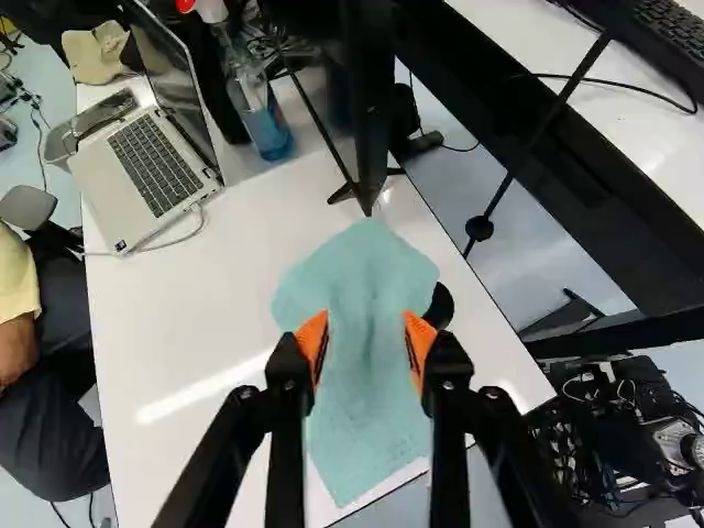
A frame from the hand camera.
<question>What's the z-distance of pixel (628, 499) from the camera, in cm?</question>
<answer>76 cm</answer>
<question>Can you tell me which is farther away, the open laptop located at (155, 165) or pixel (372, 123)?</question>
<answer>the open laptop located at (155, 165)</answer>
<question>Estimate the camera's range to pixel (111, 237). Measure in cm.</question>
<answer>47 cm</answer>
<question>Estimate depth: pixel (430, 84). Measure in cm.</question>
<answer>51 cm</answer>
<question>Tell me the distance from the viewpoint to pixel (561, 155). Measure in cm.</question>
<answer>33 cm</answer>
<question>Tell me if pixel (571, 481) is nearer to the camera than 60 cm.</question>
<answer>no</answer>
